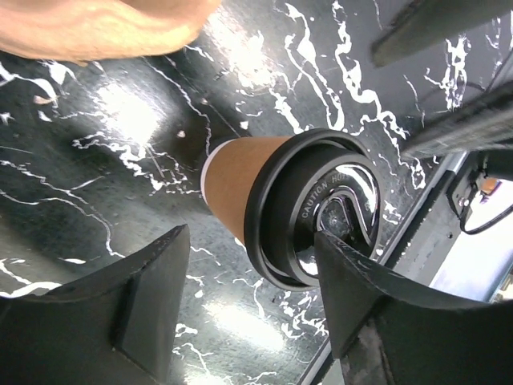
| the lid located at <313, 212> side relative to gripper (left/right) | right |
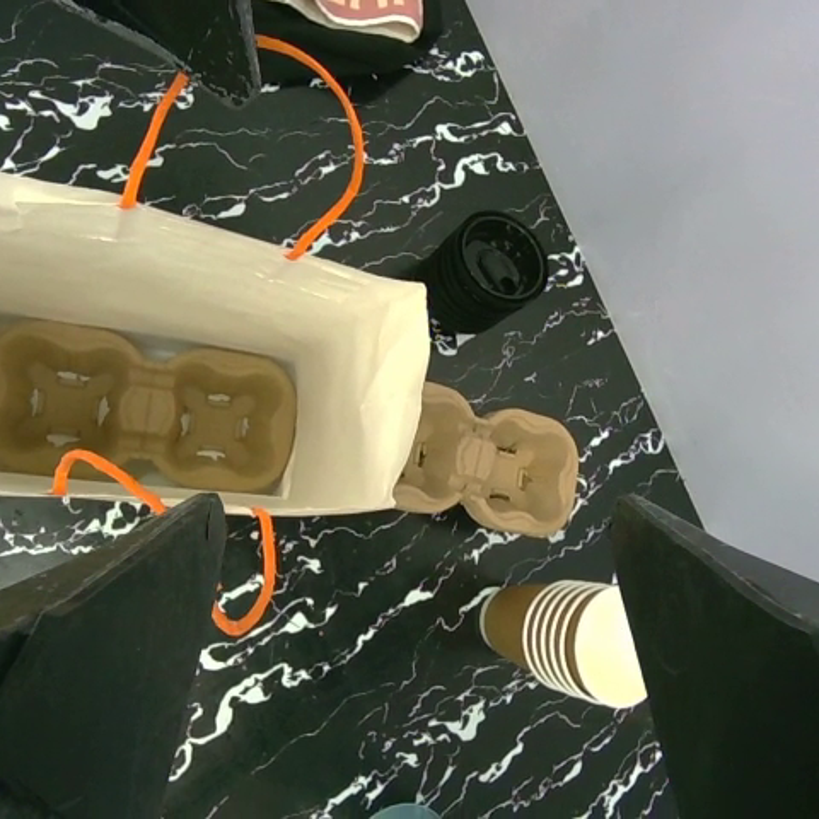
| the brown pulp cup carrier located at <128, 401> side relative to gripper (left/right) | left |
